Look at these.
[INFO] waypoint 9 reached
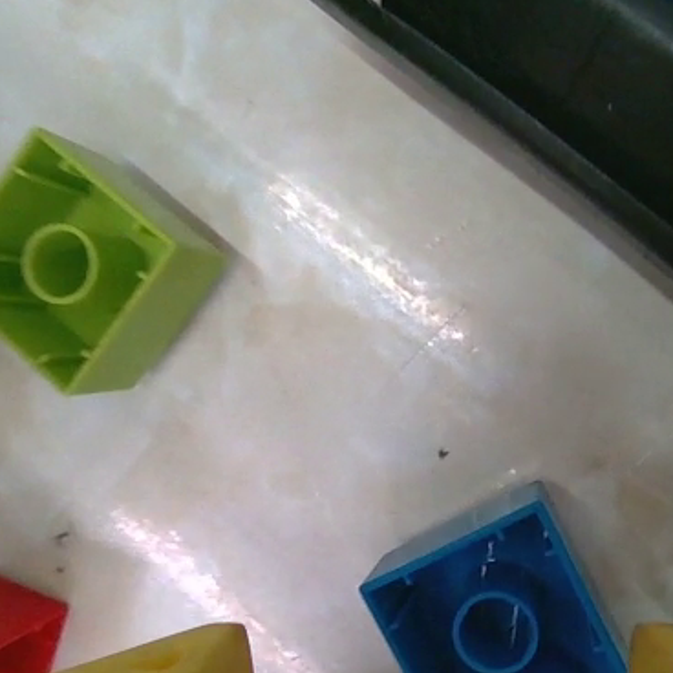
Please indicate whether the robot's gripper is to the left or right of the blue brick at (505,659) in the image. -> left
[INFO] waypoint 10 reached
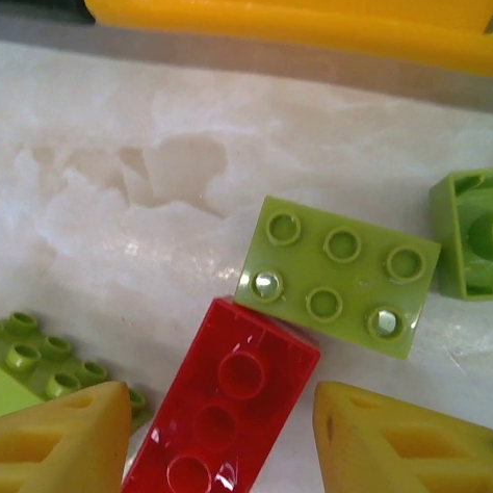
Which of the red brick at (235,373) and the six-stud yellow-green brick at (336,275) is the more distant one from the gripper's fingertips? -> the six-stud yellow-green brick
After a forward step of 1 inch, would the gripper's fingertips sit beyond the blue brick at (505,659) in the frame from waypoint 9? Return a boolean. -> true
